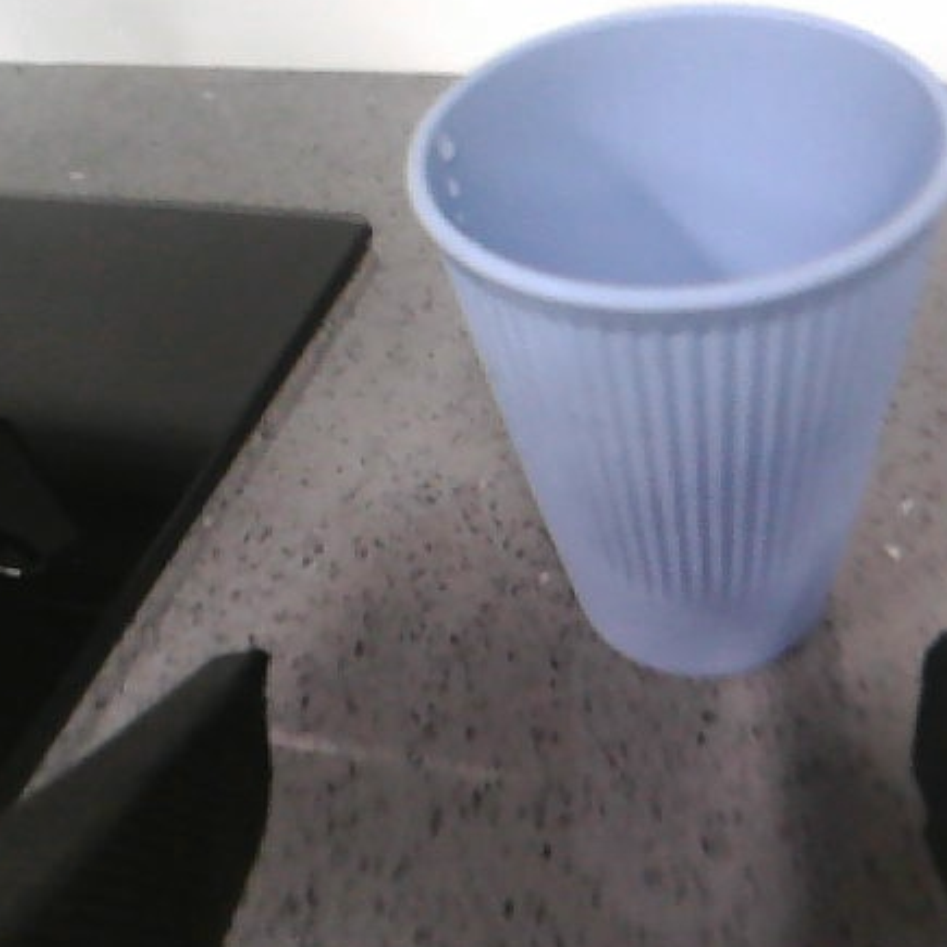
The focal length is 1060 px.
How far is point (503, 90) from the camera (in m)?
0.181
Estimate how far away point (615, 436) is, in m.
0.156
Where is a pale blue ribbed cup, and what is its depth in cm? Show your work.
Location: (682, 203)
Opposite edges: (564, 560), (732, 8)
Apparent size = √((732 − 564)² + (560 − 8)²) = 577 px
Actual size ≈ 10.4 cm
Depth = focal length × actual size / apparent size = 1060 × 10.4 / 577 = 19.1 cm
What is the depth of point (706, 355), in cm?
14.0
